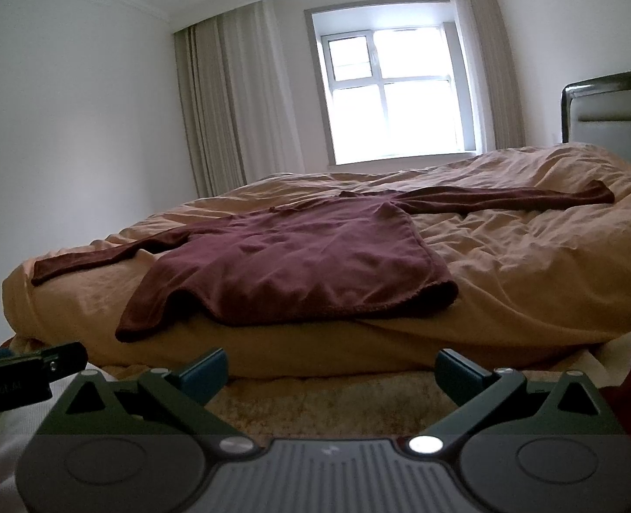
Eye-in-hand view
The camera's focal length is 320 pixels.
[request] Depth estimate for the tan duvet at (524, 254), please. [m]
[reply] 0.29 m
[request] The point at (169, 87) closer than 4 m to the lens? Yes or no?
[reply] yes
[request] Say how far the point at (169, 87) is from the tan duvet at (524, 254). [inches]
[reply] 128 in
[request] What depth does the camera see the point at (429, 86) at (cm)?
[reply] 310 cm
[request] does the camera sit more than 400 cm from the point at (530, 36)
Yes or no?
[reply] no
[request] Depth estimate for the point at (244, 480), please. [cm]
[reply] 4 cm
